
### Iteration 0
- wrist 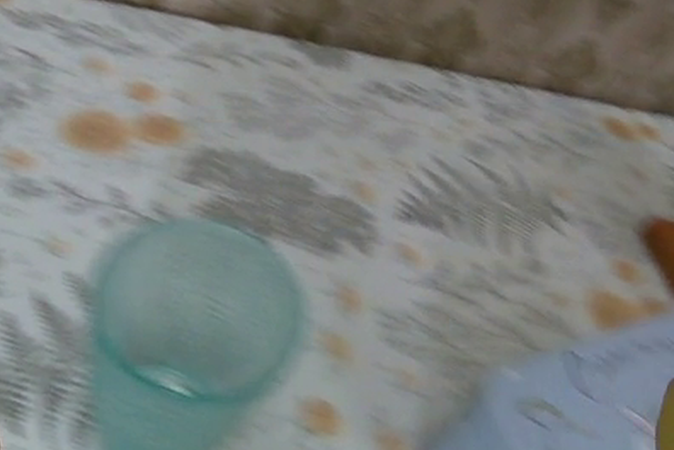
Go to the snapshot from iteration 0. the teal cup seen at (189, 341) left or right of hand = left

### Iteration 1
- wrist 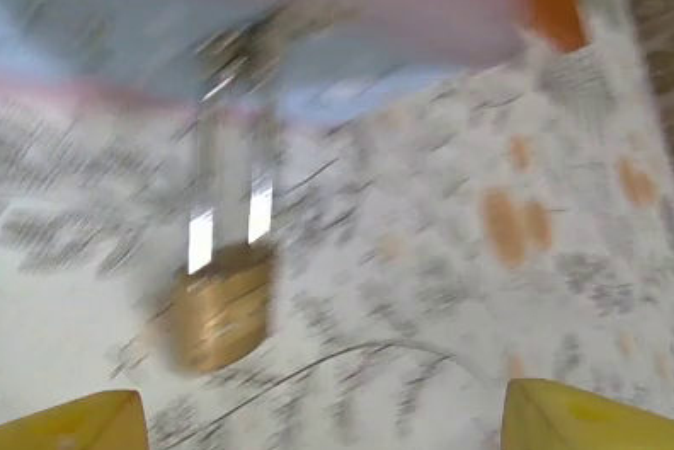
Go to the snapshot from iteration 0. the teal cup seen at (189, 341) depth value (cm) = 27.4
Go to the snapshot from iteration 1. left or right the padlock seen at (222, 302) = left
